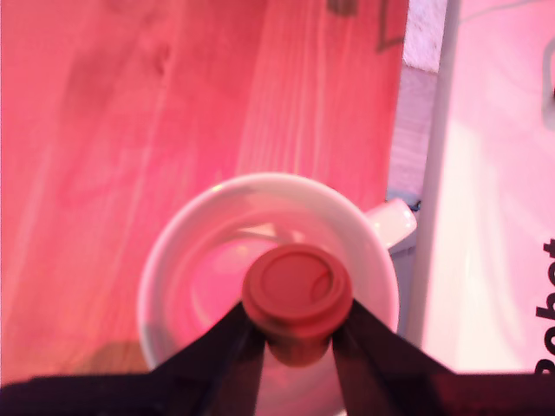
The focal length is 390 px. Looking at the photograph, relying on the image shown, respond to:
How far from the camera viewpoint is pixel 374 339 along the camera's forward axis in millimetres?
93

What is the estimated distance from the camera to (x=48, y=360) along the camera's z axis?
181mm

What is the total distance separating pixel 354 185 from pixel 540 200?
0.369ft

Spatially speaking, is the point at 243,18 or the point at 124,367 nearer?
the point at 124,367

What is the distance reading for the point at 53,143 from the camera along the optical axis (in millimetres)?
198

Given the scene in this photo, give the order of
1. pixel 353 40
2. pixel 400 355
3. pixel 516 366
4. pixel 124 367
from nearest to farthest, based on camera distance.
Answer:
pixel 400 355 → pixel 124 367 → pixel 516 366 → pixel 353 40

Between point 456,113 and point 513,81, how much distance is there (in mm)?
47

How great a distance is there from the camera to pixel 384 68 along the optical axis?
237 millimetres

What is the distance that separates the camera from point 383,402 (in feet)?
0.252

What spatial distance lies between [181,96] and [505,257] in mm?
199

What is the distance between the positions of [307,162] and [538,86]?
158mm

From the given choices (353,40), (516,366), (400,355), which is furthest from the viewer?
(353,40)

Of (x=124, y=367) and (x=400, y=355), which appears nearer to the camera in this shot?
(x=400, y=355)

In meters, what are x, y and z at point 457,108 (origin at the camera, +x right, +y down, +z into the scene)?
(0.107, -0.059, 0.235)

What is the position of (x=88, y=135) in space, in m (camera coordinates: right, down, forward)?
(-0.095, -0.037, 0.202)

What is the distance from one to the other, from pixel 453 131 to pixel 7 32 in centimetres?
25.0

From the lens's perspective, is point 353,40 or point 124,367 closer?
point 124,367

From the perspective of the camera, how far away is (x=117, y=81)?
8.24 inches

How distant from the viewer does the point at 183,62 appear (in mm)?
217

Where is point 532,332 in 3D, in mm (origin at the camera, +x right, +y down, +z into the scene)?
(139, 68, 214)

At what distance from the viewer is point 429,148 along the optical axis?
23.3cm

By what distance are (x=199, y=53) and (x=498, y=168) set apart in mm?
184

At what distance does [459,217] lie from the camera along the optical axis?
223 mm
